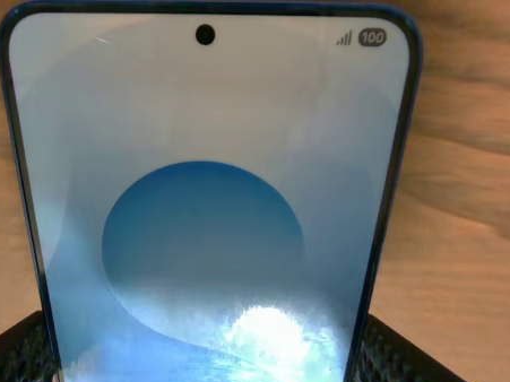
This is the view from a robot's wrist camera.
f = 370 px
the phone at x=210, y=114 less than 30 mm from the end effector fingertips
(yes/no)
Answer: no
